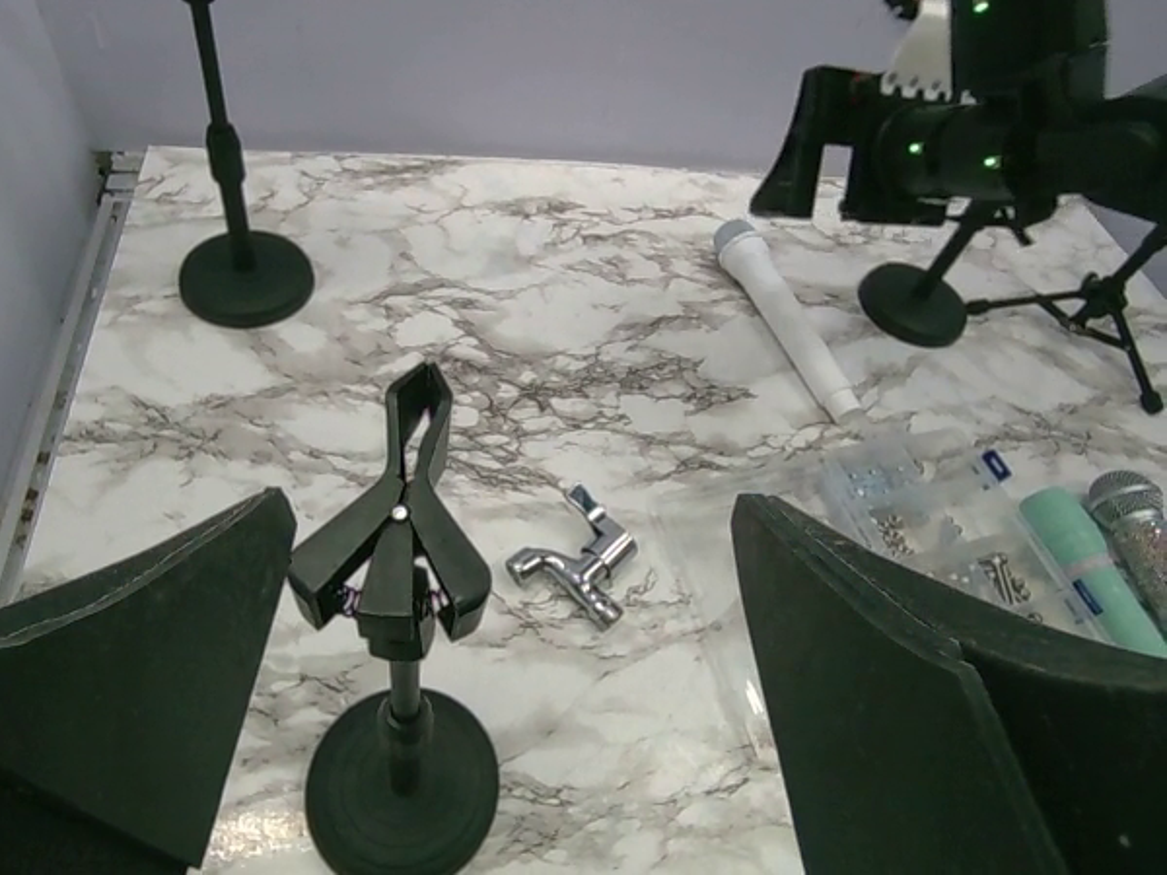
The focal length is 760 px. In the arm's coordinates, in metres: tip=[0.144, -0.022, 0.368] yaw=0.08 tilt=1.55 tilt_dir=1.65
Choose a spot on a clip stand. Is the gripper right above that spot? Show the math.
Clip stand: pixel (399, 730)
Where the gripper would land: (440, 837)
Gap right in the image ~ -0.026 m
Gap up in the image ~ 0.019 m
Image right, in the arm's axes = (cos(yaw), sin(yaw)) = (cos(0.08), sin(0.08)) = (0.997, 0.080)
Image up, in the arm's axes = (-sin(yaw), cos(yaw)) = (-0.080, 0.997)
Move = gap right * image right + gap up * image up = -0.026 * (0.997, 0.080) + 0.019 * (-0.080, 0.997) = (-0.027, 0.017) m
Target = tip + move = (0.144, -0.022) + (-0.027, 0.017) = (0.117, -0.005) m
Length of the move = sqrt((-0.027)**2 + 0.017**2) = 0.032 m
Lined up (within 0.02 m)? 0.032 >= 0.02, so no
